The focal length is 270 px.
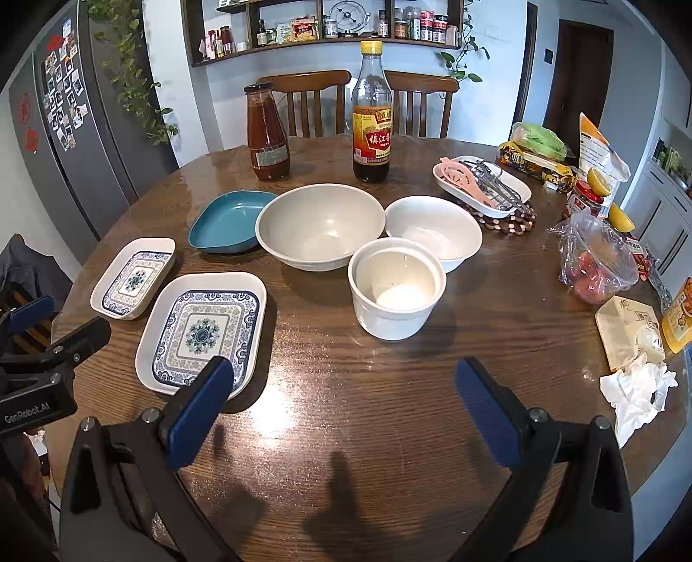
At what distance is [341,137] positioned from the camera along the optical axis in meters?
0.592

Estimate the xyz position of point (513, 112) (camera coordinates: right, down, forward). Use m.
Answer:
(0.973, -1.005, 1.090)

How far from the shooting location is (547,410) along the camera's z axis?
0.184 metres

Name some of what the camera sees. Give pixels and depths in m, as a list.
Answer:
- big cream bowl (320,225): 0.334 m
- dark vinegar bottle (371,115): 0.335 m
- blue square plate (229,220): 0.368 m
- white cup-shaped bowl (396,287): 0.272 m

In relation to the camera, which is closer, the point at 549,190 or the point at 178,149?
the point at 549,190

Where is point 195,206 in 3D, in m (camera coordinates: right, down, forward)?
(-0.280, -0.142, 0.420)

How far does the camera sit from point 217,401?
9.0cm

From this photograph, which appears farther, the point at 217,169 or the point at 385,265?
the point at 217,169

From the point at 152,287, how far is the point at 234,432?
0.220 m

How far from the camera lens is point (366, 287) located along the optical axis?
0.252 metres

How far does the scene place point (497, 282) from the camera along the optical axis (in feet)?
0.951

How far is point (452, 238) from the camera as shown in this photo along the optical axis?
1.031ft

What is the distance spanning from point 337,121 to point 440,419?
1.246 metres

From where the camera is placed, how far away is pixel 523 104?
2.003 m

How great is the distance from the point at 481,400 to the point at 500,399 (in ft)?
0.037

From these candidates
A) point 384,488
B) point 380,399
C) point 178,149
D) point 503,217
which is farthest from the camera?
point 178,149

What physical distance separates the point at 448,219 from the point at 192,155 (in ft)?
4.766

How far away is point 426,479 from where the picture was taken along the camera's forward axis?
6.42 inches
